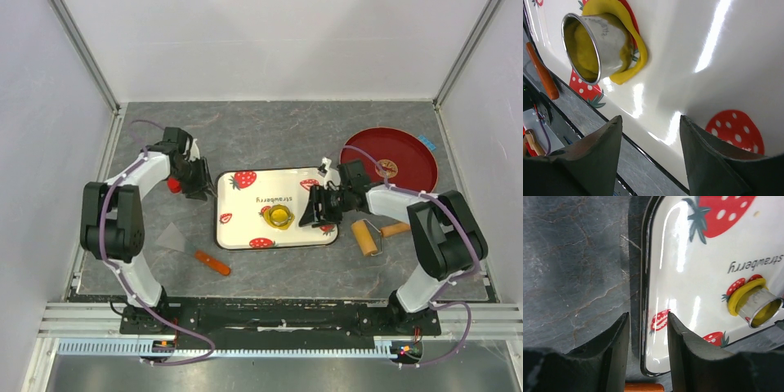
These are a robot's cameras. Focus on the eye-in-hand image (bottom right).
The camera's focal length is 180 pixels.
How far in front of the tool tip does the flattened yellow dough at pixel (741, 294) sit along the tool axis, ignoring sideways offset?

83 millimeters

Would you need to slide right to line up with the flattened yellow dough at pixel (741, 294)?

Yes

